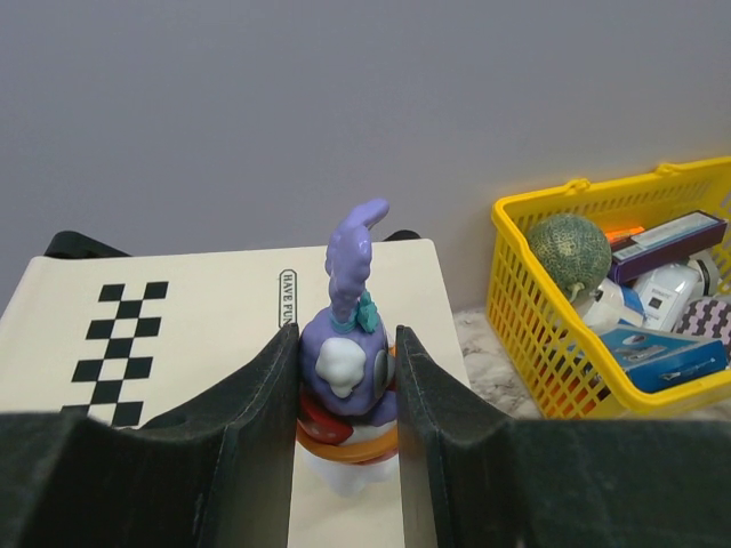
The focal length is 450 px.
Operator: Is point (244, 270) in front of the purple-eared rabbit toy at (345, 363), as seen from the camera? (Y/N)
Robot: N.
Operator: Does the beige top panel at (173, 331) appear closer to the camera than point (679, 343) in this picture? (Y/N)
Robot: Y.
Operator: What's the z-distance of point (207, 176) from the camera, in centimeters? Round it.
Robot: About 46 cm.
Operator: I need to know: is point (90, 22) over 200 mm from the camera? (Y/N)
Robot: Y.
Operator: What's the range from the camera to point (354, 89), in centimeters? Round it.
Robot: About 44 cm.
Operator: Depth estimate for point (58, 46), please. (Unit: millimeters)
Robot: About 339 mm.
